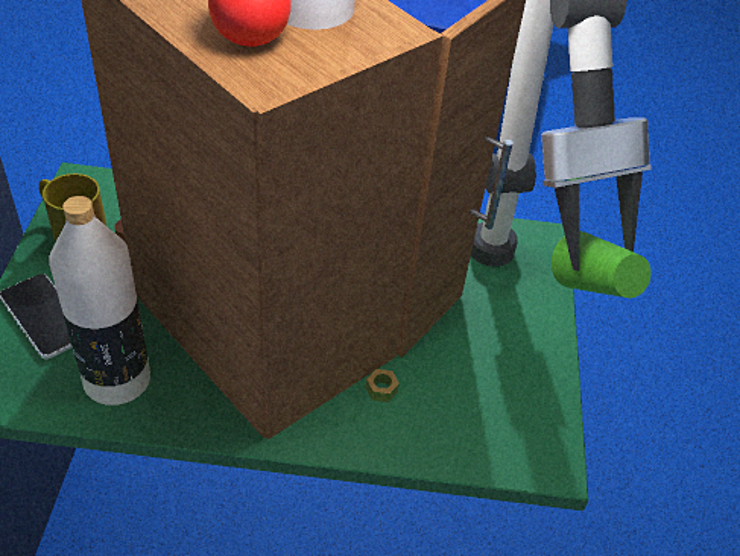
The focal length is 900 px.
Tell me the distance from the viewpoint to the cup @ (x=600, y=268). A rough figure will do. 96 centimeters
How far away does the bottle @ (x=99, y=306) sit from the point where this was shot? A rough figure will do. 104 centimeters
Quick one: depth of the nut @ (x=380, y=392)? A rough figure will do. 119 centimeters
